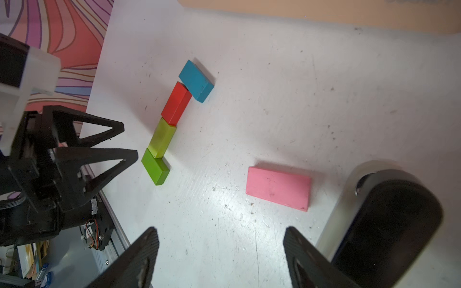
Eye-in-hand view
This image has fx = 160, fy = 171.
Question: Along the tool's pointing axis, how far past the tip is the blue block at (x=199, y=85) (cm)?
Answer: 17.7 centimeters

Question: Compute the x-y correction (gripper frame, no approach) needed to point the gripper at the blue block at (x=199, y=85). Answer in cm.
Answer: 3.6 centimeters to the left and 5.4 centimeters up

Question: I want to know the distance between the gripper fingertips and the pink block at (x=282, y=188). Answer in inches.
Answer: 3.3 inches

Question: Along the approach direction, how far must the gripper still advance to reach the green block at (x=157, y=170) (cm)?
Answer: 15.8 centimeters

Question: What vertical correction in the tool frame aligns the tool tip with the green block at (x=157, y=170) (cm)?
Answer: 6.9 centimeters down

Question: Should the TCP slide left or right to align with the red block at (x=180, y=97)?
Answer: left

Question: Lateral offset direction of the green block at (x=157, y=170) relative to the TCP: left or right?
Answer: left

